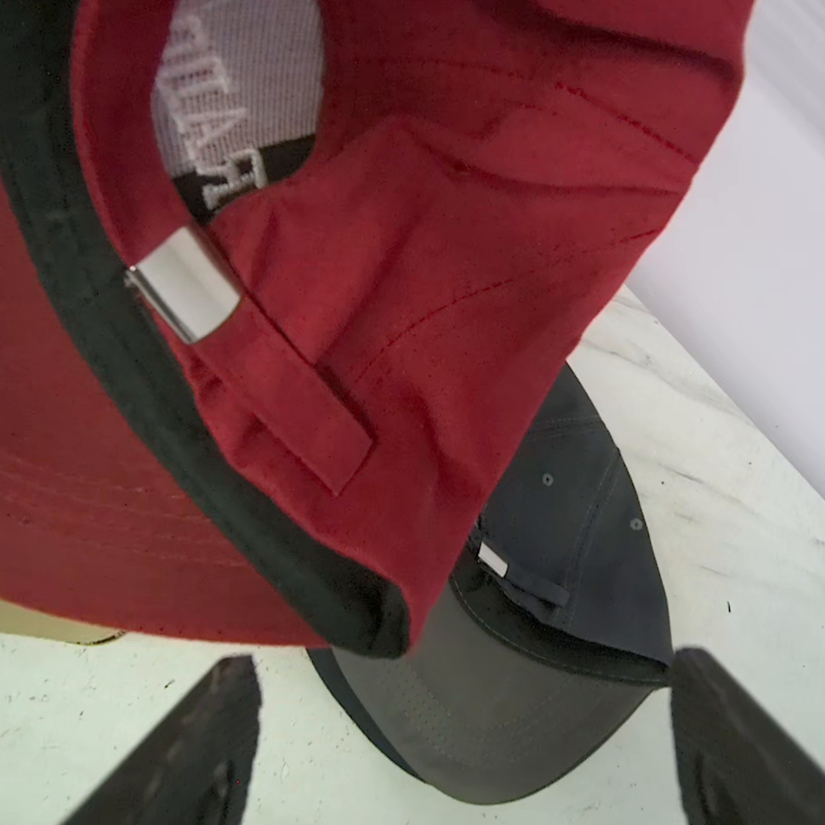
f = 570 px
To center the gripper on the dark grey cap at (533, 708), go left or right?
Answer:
Right
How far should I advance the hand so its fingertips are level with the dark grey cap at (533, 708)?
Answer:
0.130 m
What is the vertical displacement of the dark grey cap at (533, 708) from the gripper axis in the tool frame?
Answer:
Down 0.202 m
